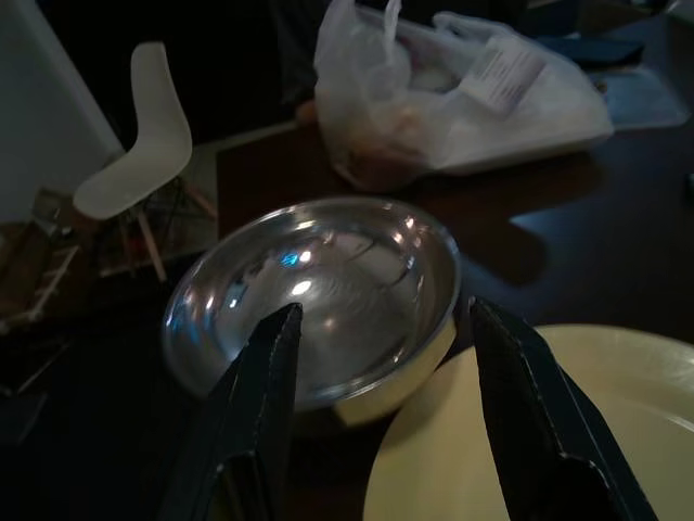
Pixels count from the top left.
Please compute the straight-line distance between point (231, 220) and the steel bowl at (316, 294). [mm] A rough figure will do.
219 millimetres.
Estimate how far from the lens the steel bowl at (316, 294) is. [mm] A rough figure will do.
274 millimetres.
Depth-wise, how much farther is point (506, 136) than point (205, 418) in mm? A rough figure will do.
329 millimetres.
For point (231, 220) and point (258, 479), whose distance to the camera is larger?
Point (231, 220).
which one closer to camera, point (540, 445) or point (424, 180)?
Point (540, 445).
